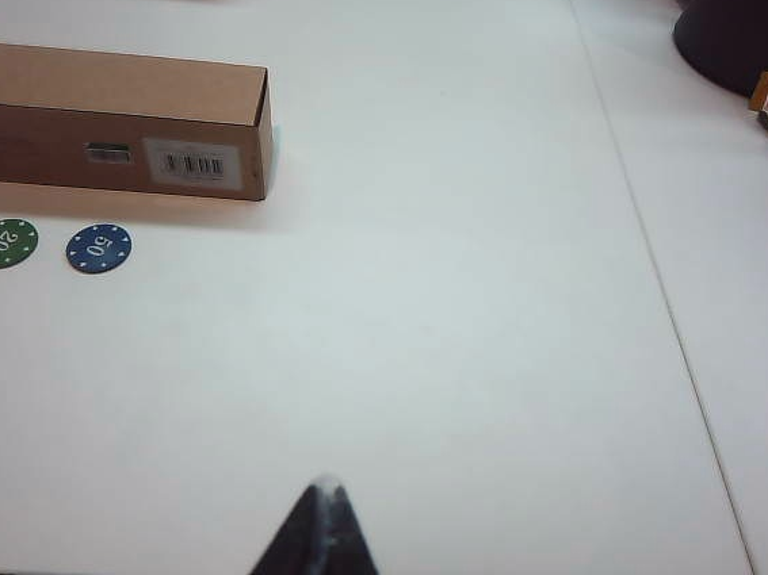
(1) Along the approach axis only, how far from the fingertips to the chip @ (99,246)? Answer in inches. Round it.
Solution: Around 11 inches
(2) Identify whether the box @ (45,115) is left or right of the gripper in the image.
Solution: Left
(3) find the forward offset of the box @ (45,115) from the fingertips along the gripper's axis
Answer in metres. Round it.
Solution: Around 0.30 metres
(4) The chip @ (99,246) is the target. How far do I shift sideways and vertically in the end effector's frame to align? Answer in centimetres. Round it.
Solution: Left by 18 centimetres; down by 12 centimetres
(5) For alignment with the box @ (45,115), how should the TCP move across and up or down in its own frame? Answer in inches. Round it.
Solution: Left by 8 inches; down by 2 inches
